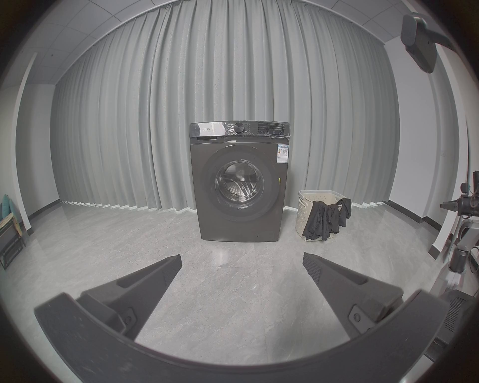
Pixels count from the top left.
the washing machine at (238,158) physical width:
58.4 cm
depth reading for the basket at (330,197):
103.4 cm
